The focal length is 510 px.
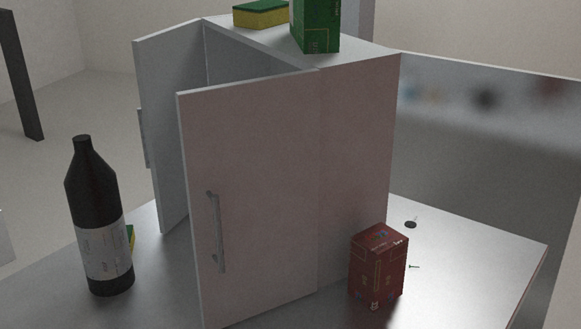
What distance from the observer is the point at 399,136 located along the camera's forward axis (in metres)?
1.571

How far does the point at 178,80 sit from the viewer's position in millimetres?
1093

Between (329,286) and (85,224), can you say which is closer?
(85,224)

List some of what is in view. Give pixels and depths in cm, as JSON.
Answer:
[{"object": "bottle", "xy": [99, 221], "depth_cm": 89.7}, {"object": "box", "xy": [377, 266], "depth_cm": 87.8}, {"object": "sponge", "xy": [261, 14], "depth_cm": 100.9}]

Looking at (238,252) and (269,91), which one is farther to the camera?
(238,252)

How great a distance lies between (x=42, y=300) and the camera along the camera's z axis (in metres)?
0.965

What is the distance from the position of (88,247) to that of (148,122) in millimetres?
268

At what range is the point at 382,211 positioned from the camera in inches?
39.27

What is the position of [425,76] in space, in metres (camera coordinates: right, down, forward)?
(0.380, -0.249, 1.447)

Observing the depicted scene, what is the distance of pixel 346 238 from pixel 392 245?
0.355ft

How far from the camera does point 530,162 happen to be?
1.356 m

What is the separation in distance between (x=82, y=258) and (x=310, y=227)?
0.427 meters

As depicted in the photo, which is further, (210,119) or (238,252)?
(238,252)

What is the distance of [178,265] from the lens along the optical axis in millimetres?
1054

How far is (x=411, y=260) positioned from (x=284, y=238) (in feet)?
1.069

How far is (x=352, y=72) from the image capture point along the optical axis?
2.696 feet

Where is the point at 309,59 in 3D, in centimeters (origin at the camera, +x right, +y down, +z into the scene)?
(3.0, -16.9, 82.8)

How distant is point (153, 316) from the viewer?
92.5 cm
